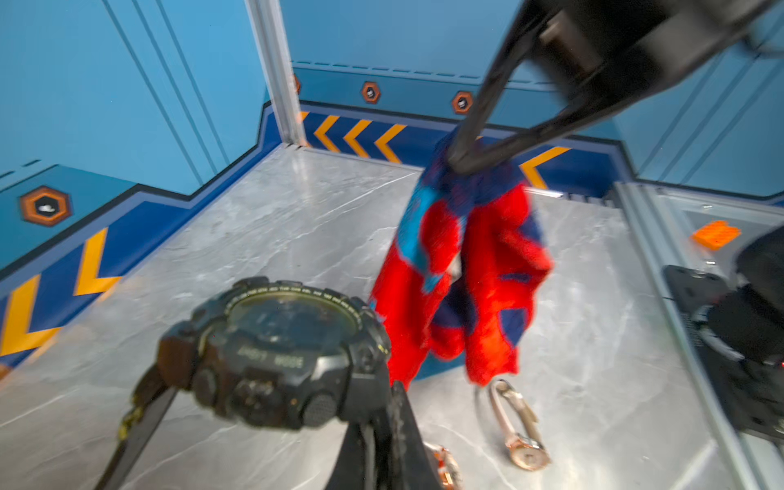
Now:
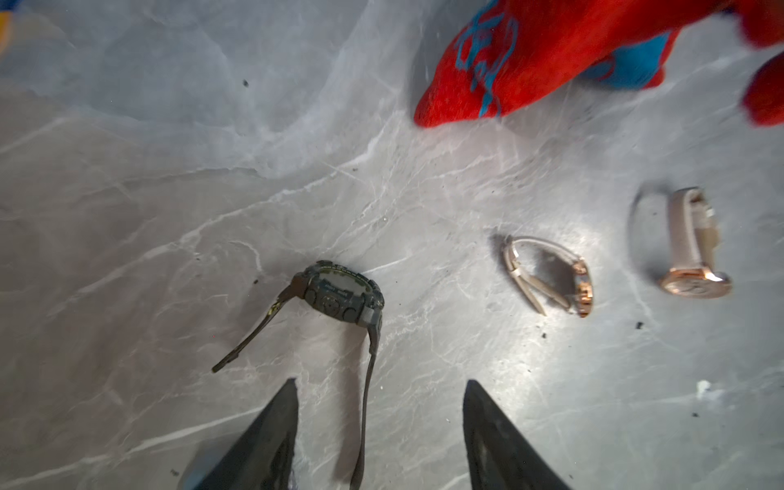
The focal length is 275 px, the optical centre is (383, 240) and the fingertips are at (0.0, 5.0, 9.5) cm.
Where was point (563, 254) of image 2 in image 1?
[433, 447]
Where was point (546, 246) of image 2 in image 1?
[420, 442]
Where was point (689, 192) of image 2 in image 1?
[495, 384]
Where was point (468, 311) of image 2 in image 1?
out of view
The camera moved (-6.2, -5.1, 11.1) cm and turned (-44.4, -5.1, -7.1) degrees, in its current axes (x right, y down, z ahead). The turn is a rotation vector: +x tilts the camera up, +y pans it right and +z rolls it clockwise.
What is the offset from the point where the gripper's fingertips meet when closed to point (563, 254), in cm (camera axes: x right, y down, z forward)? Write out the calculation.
Match in image 1: (433, 447)
Lens distortion: small
With the camera's turn undone = (433, 447) rotated by (44.4, 5.1, 7.1) degrees = (438, 210)
Disparity in x = 438 - 563 = -125 px
Pixels from centre = 438 - 383 = 55 px
Depth = (focal length · move right - pixels from centre · move ahead) / disparity = (275 · (-6.2) - 55 · 11.1) / (-125) = (-1705 - 610.5) / (-125) = -2315.5 / (-125) = 18.5 cm
Right of the camera = (x - centre x) · depth / focal length = (563 - 383) · 18.5 / 275 = 12.1 cm
Down from the camera = (y - centre y) · depth / focal length = (254 - 240) · 18.5 / 275 = 0.9 cm
Offset = (right, down, depth) - fingertips = (12.1, 0.9, 18.5) - (0.0, 5.0, 9.5) = (12.1, -4.1, 9.0) cm
Between the fingers? no
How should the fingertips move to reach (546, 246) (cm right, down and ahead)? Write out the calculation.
Match in image 1: (420, 442)
Lens distortion: small
With the camera's turn undone = (420, 442) rotated by (44.4, 5.1, 7.1) degrees = (428, 206)
Disparity in x = 428 - 546 = -118 px
Pixels from centre = 428 - 383 = 45 px
Depth = (focal length · move right - pixels from centre · move ahead) / disparity = (275 · (-6.2) - 45 · 11.1) / (-118) = (-1705 - 499.5) / (-118) = -2204.5 / (-118) = 18.7 cm
Right of the camera = (x - centre x) · depth / focal length = (546 - 383) · 18.7 / 275 = 11.1 cm
Down from the camera = (y - centre y) · depth / focal length = (246 - 240) · 18.7 / 275 = 0.4 cm
Offset = (right, down, depth) - fingertips = (11.1, 0.4, 18.7) - (0.0, 5.0, 9.5) = (11.1, -4.6, 9.2) cm
Between the fingers? no
